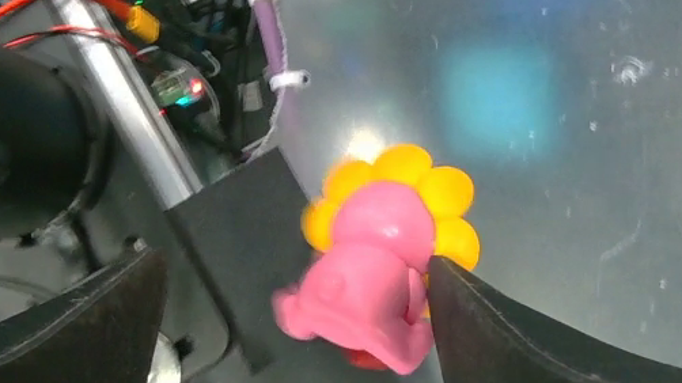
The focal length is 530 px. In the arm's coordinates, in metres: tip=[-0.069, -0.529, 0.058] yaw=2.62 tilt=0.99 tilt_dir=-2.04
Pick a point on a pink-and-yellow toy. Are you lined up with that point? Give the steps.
Pink-and-yellow toy: at (387, 215)
Where the gripper would land if lowered straight down: (305, 267)
Error right in the image: about 0.027 m
Error up in the image: about 0.015 m
Image right, in the arm's axes = (cos(yaw), sin(yaw)) = (cos(2.62), sin(2.62)) = (-0.867, 0.498)
Image up, in the arm's axes = (-sin(yaw), cos(yaw)) = (-0.498, -0.867)
Move = error right * image right + error up * image up = 0.027 * (-0.867, 0.498) + 0.015 * (-0.498, -0.867) = (-0.031, 0.000) m
New position = tip + move = (-0.069, -0.529) + (-0.031, 0.000) = (-0.100, -0.529) m
Distance to move = sqrt((-0.031)^2 + 0.000^2) = 0.031 m
Lined up (within 0.02 m)? 0.031 >= 0.02, so no
